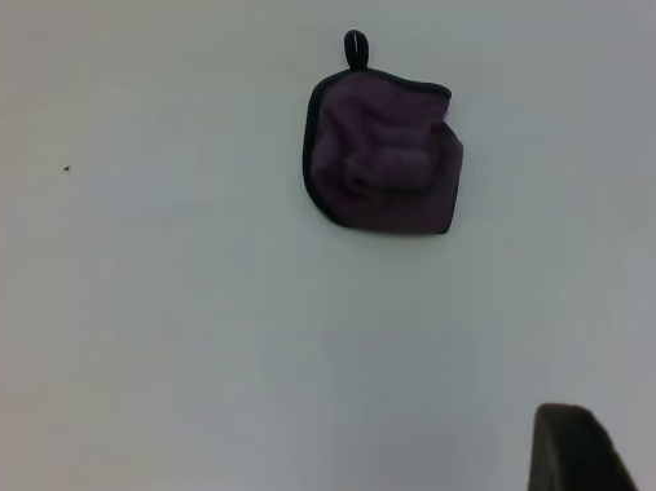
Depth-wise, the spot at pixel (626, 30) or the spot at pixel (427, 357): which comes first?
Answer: spot at pixel (427, 357)
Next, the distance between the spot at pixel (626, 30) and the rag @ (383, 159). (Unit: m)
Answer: 0.271
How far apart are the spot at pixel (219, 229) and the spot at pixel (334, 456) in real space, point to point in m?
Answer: 0.180
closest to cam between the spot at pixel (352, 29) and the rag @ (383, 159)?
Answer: rag @ (383, 159)
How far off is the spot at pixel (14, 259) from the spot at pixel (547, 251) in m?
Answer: 0.368
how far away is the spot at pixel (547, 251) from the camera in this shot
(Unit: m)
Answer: 0.554
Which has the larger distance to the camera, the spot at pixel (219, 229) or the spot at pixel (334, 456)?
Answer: spot at pixel (219, 229)
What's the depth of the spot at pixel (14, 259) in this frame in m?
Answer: 0.540
